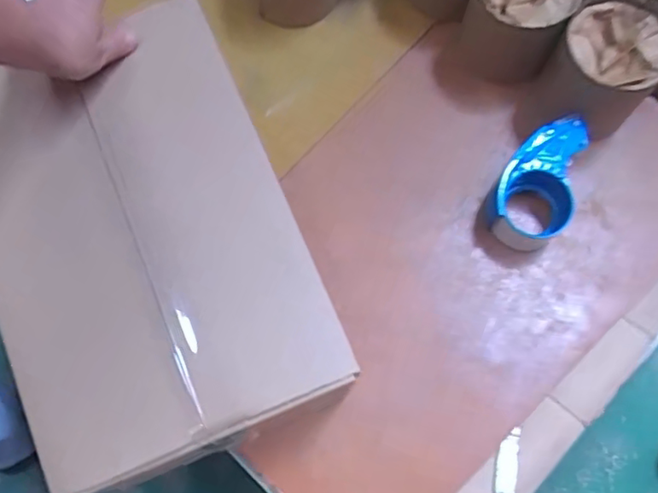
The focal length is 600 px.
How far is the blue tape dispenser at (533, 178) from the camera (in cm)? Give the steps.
Endpoints: (581, 120), (506, 246)
Real size ~ 16.9 cm
Size in pixels = sqrt((581 - 506)**2 + (246 - 120)**2) = 147 px
Distance = focal length * real size / size in pixels = 600 * 16.9 / 147 = 69.0 cm
